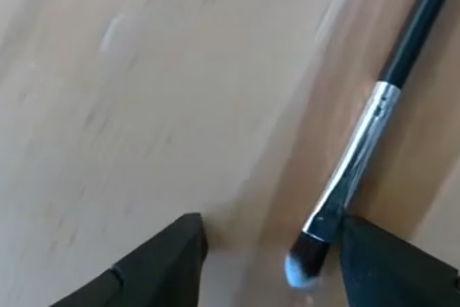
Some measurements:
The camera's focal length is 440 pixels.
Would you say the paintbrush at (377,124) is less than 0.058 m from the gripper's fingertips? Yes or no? Yes.
